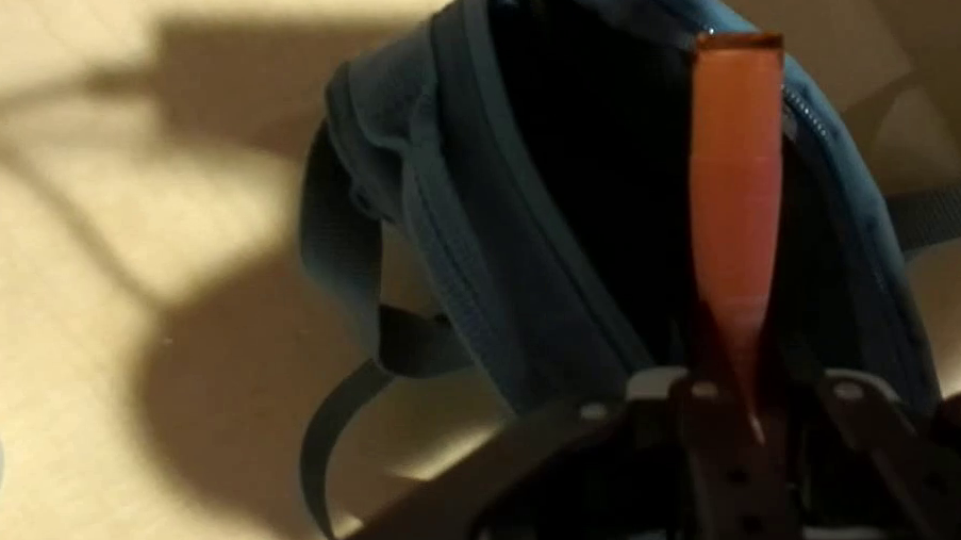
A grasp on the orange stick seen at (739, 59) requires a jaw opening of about 1.6 cm.
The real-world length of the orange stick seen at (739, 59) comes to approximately 6.4 cm.
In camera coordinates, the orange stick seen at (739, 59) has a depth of 14.3 cm.
